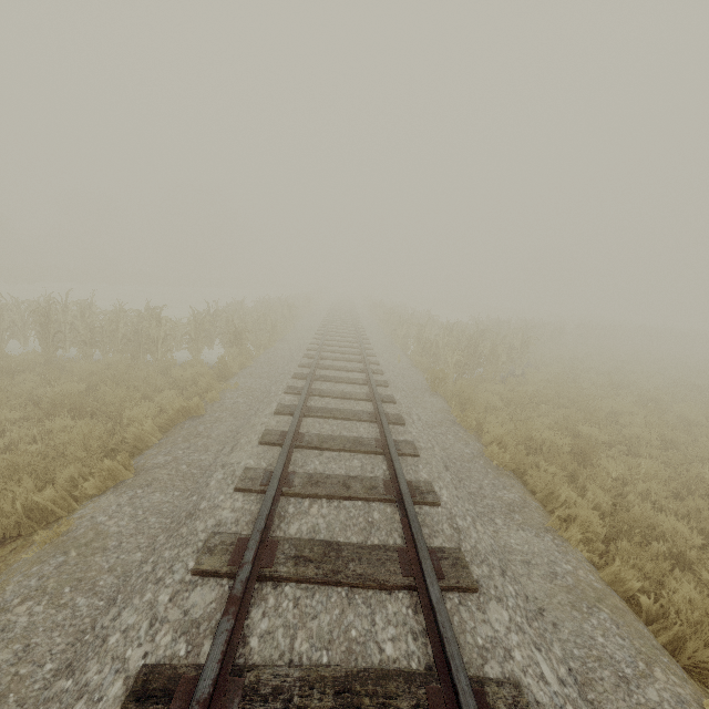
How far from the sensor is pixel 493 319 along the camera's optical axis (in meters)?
26.1

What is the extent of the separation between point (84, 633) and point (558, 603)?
3970mm

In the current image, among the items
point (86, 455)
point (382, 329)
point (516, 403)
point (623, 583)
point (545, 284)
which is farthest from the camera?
point (545, 284)

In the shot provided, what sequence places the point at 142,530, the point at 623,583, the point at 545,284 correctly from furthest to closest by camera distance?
1. the point at 545,284
2. the point at 623,583
3. the point at 142,530

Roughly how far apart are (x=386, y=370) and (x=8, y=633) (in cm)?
916

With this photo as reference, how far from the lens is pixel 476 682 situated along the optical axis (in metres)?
2.37

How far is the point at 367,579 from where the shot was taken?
3.09 metres

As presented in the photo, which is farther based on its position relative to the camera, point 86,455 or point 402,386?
point 402,386

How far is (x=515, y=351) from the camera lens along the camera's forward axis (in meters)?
14.7

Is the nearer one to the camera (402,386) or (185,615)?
(185,615)

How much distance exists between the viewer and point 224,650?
223 cm

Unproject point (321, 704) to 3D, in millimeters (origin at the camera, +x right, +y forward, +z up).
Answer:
(-199, 2158, -2128)

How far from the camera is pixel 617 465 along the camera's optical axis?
6.58m

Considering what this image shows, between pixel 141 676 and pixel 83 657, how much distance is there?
1.84ft

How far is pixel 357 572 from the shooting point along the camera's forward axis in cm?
317

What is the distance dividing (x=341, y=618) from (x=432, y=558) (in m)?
1.06

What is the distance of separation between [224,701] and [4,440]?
567cm

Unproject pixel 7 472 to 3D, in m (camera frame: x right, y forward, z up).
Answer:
(-4.26, 4.34, -1.45)

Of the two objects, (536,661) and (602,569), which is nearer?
(536,661)

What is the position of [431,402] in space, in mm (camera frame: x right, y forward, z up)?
(1909, 8789, -1195)

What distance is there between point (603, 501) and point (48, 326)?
44.7 ft

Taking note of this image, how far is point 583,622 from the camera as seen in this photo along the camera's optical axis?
314 cm
